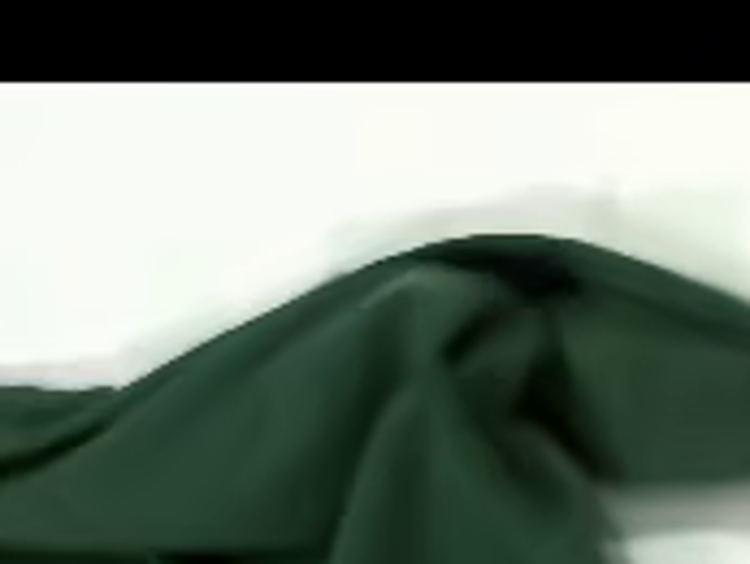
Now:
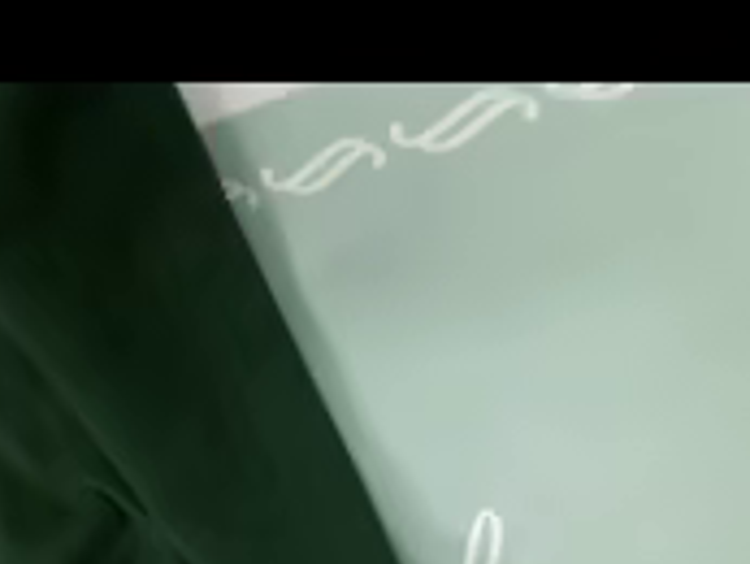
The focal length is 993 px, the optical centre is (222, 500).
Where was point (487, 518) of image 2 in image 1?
out of view
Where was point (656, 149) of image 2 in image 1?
out of view
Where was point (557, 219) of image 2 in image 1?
out of view
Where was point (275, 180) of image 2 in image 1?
out of view
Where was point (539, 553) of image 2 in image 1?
out of view
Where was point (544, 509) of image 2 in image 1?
out of view
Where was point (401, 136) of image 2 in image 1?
out of view
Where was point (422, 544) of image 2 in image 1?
out of view
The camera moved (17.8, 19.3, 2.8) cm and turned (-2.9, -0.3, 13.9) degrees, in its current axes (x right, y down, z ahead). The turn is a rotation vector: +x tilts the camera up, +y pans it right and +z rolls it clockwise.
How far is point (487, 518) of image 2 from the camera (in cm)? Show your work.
In image 1: out of view, so can't triangulate
Depth ≈ 25.0 cm
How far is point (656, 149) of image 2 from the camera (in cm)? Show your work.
In image 1: out of view, so can't triangulate
Depth ≈ 20.8 cm
